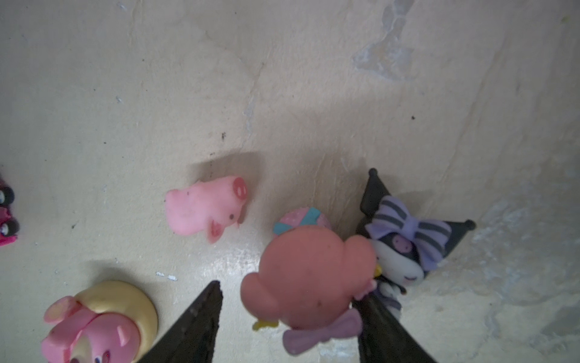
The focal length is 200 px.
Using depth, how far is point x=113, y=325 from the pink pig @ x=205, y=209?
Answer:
Roughly 9.8 centimetres
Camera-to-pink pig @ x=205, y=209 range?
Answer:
Roughly 10.2 centimetres
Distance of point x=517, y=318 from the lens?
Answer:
Roughly 11.6 centimetres
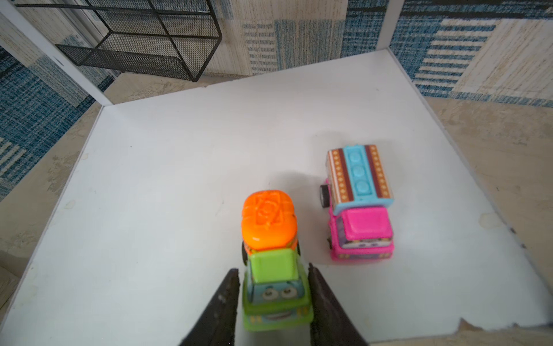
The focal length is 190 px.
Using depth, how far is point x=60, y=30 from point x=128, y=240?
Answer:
Roughly 65.3 centimetres
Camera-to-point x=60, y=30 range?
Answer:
Roughly 47.2 centimetres
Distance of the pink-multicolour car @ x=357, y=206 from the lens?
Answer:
Roughly 8.9 centimetres
